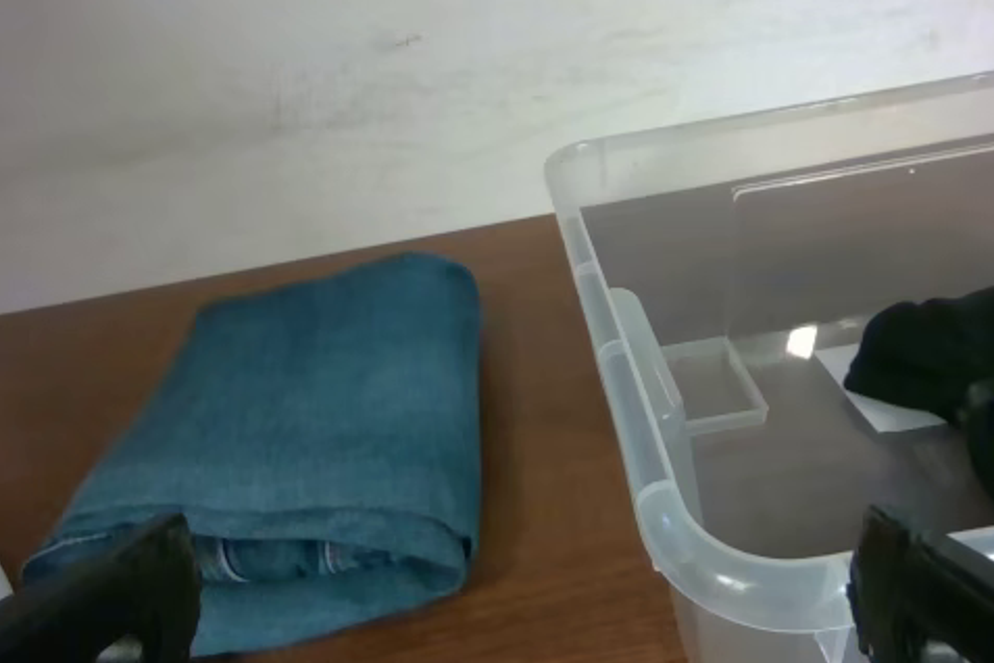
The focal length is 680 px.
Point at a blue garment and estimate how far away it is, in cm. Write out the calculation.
Pixel: (301, 440)
Edge pixels: (62, 522), (478, 415)
Size in pixels = sqrt((478 - 62)^2 + (522 - 415)^2) = 430 px
Actual size ≈ 19.0 cm
Distance from the camera = focal length * actual size / size in pixels = 680 * 19.0 / 430 = 30.0 cm
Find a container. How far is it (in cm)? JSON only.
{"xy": [759, 224], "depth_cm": 37.4}
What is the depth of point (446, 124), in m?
0.58
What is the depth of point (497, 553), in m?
0.30
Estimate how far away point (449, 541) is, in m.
0.28
